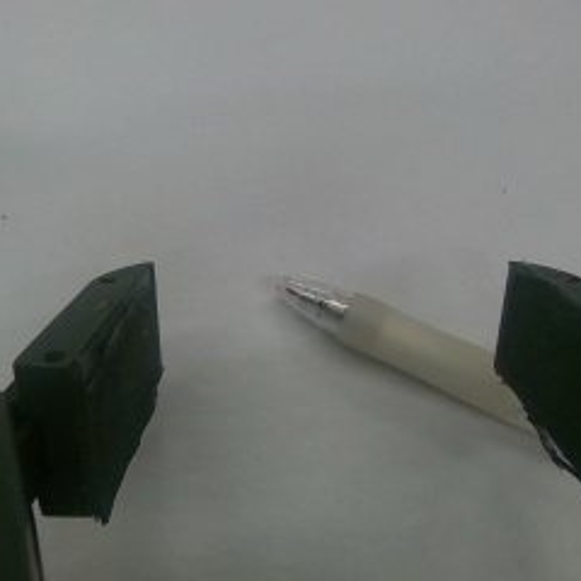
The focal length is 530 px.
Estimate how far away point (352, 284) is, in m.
0.12
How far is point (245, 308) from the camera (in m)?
0.12
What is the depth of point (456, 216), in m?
0.13
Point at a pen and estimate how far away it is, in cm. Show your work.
Pixel: (436, 357)
Opposite edges: (399, 368), (421, 323)
Size in the image = √((421 − 399)² + (368 − 323)²) = 50 px
Real size ≈ 1.1 cm
Depth = focal length × real size / size in the image = 530 × 1.1 / 50 = 11.7 cm
